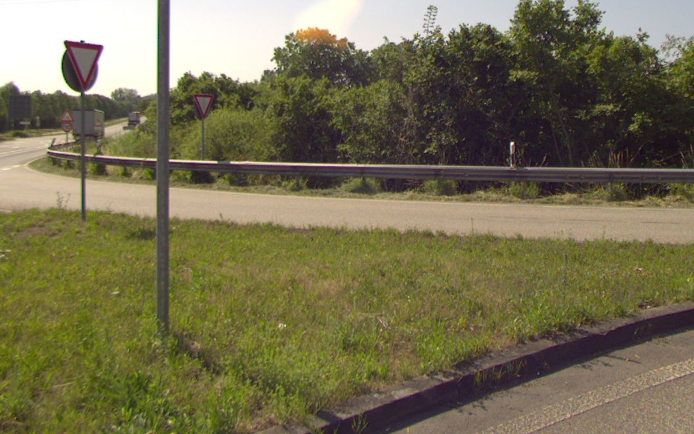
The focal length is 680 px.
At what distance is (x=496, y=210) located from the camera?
1338cm

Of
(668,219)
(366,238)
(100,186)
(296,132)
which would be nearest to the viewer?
(366,238)

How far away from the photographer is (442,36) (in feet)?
71.7

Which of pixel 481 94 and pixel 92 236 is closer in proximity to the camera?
pixel 92 236

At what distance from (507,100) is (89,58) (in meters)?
15.0

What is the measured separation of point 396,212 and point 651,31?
12.7 metres

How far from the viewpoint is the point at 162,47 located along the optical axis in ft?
13.8

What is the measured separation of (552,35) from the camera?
20141 millimetres

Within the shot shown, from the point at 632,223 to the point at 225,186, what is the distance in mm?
10993

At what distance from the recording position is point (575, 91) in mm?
23995

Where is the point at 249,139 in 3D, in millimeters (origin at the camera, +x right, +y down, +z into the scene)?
(-5408, -4137, 37611)

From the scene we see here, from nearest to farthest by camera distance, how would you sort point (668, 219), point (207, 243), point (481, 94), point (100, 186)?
point (207, 243)
point (668, 219)
point (100, 186)
point (481, 94)

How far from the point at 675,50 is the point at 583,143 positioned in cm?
533

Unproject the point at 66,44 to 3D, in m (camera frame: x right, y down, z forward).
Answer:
(-4.22, -2.49, 10.15)

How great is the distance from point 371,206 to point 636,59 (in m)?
12.6

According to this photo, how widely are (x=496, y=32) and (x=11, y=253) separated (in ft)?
57.9

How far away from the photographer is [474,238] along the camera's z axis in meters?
8.94

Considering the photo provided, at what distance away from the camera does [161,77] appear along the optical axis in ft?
13.5

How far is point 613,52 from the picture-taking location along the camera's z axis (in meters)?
21.4

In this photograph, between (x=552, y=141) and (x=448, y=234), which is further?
(x=552, y=141)

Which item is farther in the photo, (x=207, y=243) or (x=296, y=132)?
(x=296, y=132)

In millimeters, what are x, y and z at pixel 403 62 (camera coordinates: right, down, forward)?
(2046, -5398, 24249)

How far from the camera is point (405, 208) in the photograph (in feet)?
46.2
